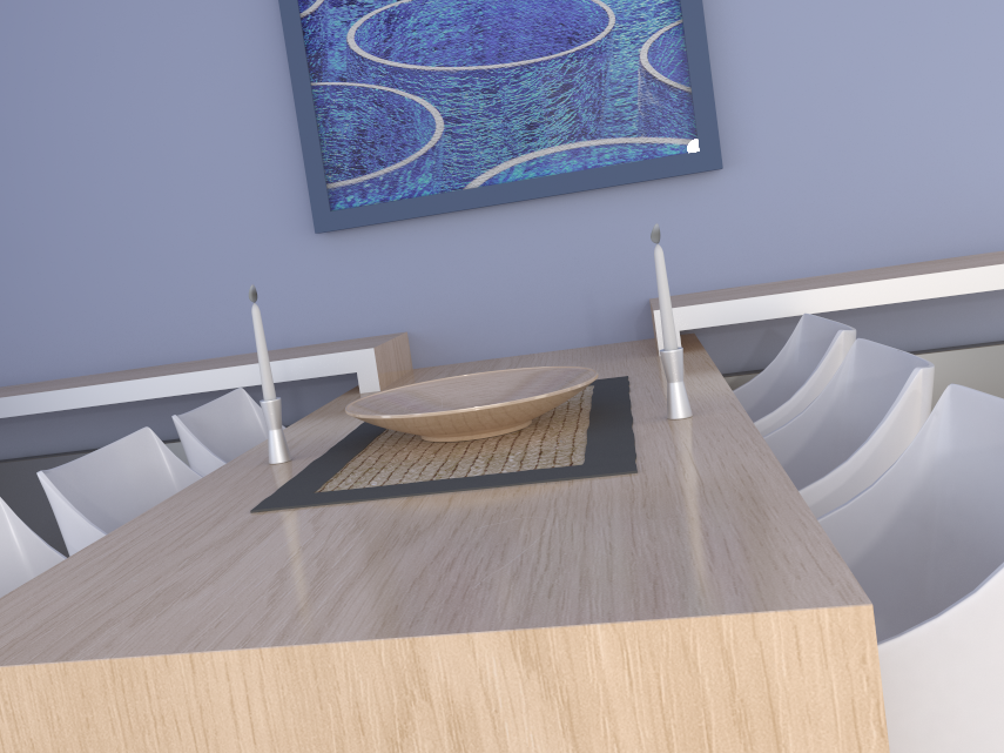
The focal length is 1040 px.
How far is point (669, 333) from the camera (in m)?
1.828
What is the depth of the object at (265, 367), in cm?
201.2
